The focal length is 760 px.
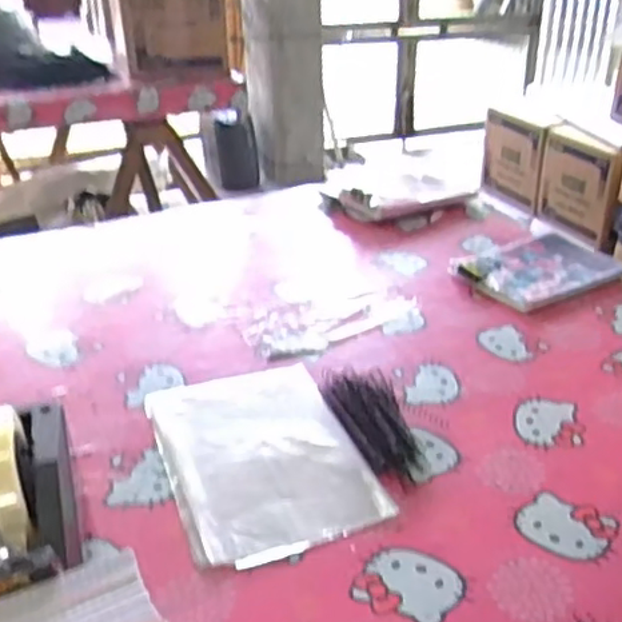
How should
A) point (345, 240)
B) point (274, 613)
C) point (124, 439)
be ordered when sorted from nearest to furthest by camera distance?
point (274, 613), point (124, 439), point (345, 240)

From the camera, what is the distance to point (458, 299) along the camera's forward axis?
100.2 cm

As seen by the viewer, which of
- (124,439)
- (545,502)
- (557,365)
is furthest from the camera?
(557,365)

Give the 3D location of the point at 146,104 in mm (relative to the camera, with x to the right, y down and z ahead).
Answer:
(-421, -528, 2044)

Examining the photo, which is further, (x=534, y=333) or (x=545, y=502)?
(x=534, y=333)

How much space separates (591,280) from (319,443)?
0.502 meters

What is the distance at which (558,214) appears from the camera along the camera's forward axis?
2318 millimetres

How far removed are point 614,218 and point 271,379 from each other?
1535 mm

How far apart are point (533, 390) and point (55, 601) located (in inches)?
21.21

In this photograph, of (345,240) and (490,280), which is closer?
(490,280)

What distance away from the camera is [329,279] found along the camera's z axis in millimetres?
1065

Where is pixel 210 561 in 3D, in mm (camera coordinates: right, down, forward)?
(-83, 206, 615)

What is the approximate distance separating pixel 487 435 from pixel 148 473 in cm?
33.4

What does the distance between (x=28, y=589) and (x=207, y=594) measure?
5.58 inches

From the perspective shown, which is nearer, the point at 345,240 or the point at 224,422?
the point at 224,422

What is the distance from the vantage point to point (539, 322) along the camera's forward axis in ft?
3.121

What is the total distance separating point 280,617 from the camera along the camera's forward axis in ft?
1.844

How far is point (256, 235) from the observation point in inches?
47.26

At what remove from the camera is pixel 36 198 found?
2.778m

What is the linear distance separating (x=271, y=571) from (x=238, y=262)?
1.958 ft

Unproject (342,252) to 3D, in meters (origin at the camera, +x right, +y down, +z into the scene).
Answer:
(0.048, -0.085, 1.142)

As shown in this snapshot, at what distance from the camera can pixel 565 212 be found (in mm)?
2287

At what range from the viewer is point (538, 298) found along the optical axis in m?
0.989
